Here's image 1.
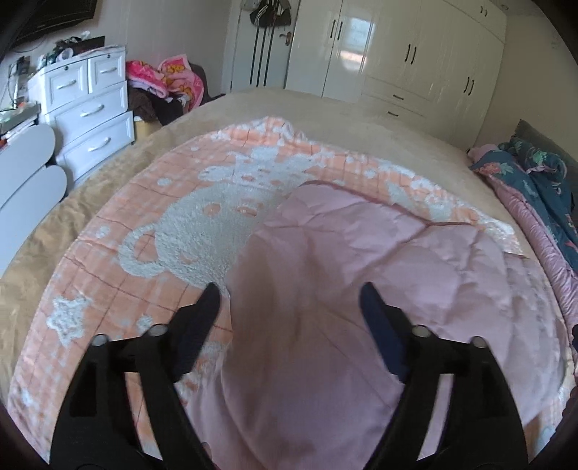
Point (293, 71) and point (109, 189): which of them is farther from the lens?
point (293, 71)
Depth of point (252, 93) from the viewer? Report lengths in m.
0.99 metres
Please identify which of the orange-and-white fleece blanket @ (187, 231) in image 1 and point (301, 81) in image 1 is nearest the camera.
the orange-and-white fleece blanket @ (187, 231) in image 1
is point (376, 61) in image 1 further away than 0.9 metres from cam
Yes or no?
yes
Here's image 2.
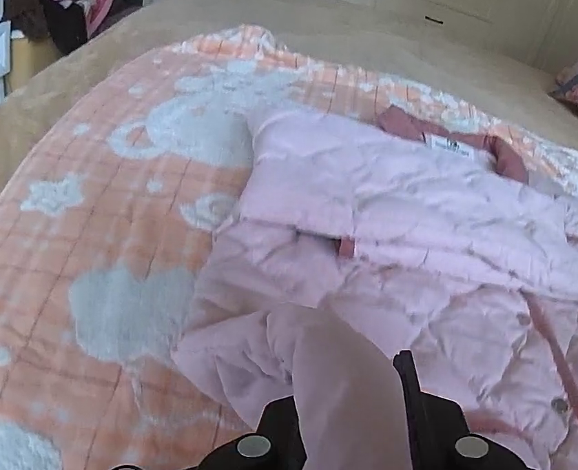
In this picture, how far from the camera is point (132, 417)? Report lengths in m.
0.24 metres
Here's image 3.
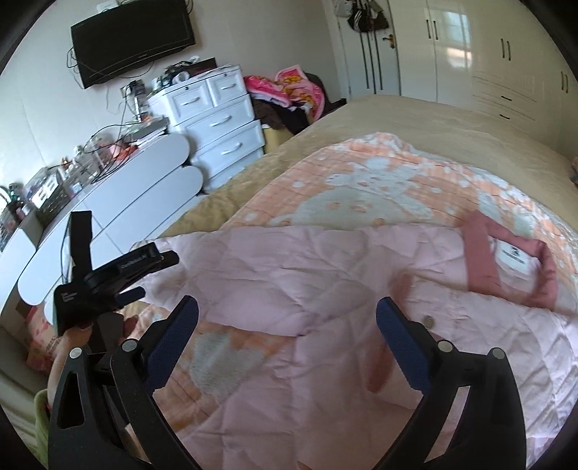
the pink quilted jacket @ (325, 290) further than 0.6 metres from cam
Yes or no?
no
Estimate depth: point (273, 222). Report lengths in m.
0.42 metres
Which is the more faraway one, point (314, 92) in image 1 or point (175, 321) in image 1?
point (314, 92) in image 1
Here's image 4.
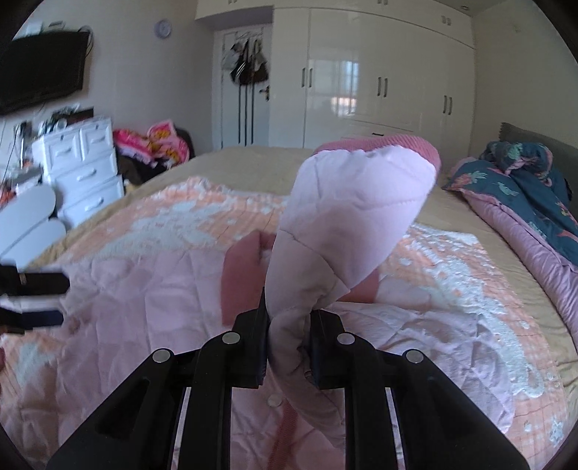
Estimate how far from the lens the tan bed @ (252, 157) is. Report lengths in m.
1.14 metres
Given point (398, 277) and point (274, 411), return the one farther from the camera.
point (398, 277)
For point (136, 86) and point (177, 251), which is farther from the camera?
point (136, 86)
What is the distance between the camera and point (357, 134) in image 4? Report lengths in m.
2.23 metres
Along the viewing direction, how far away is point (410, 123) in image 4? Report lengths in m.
2.02 metres
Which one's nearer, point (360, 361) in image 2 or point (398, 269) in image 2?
point (360, 361) in image 2
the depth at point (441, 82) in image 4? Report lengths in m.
1.66 metres
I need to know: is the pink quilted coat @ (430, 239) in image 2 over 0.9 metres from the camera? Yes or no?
no
